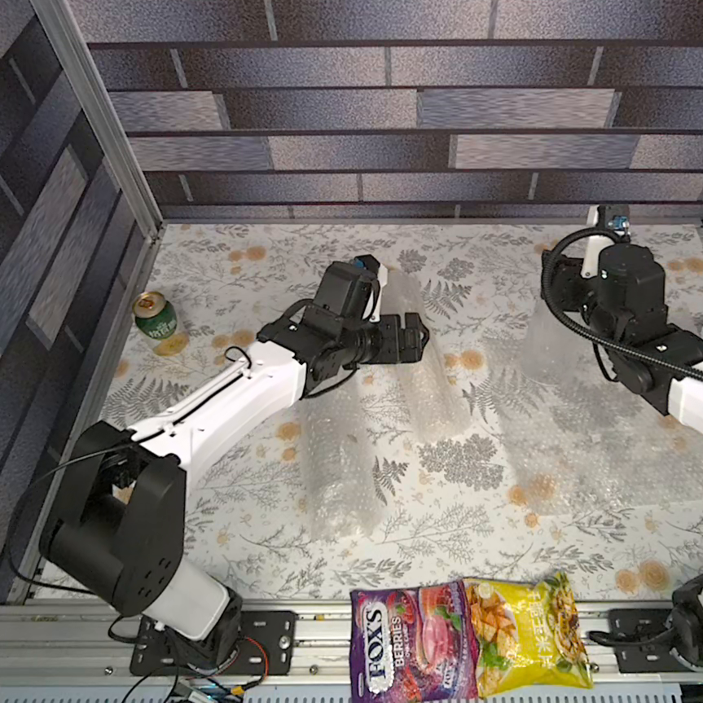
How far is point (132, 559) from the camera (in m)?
0.436
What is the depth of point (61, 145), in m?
0.961
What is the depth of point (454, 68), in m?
1.020
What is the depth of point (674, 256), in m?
1.185
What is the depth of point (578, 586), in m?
0.802
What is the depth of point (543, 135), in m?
1.124
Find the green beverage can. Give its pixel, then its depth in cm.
(156, 317), 95.4 cm
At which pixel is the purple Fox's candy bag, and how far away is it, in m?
(409, 645), 0.729 m
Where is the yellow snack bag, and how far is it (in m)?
(529, 634), 0.728 m
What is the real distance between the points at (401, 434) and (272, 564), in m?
0.260
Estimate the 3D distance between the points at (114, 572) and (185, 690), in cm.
40.2
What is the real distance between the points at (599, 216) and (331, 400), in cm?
47.1
